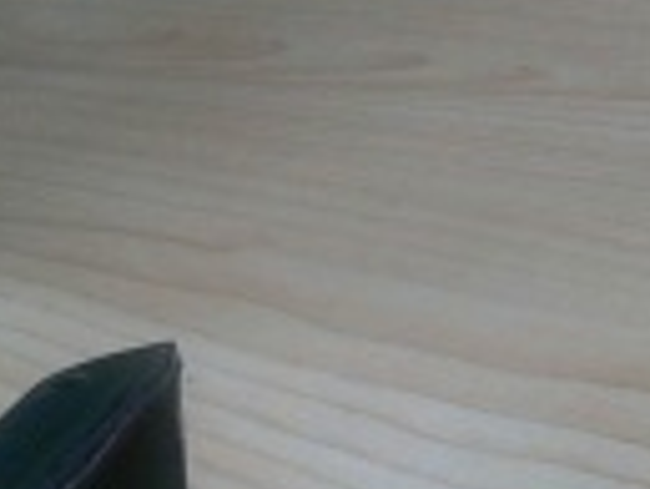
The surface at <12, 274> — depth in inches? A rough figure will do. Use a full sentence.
Along the camera's viewing axis, the surface at <12, 274> is 11 inches out.

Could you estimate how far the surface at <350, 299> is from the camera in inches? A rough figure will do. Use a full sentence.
From where the picture was taken, the surface at <350, 299> is about 9 inches away.

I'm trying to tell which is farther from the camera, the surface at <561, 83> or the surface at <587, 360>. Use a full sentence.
Of the surface at <561, 83> and the surface at <587, 360>, the camera is farther from the surface at <561, 83>.

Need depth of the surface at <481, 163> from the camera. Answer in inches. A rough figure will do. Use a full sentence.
From the look of it, the surface at <481, 163> is 11 inches from the camera.

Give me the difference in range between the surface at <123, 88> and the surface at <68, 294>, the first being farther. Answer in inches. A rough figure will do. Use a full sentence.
The extra depth of the surface at <123, 88> over the surface at <68, 294> is 3 inches.

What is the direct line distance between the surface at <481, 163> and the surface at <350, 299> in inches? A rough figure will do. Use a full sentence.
Taking depth into account, the surface at <481, 163> and the surface at <350, 299> are 2 inches apart.

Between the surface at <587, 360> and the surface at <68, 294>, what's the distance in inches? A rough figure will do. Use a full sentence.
Measured point to point, the surface at <587, 360> and the surface at <68, 294> are 5 inches apart.

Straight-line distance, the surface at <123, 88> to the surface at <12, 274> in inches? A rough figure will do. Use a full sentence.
Taking depth into account, the surface at <123, 88> and the surface at <12, 274> are 4 inches apart.

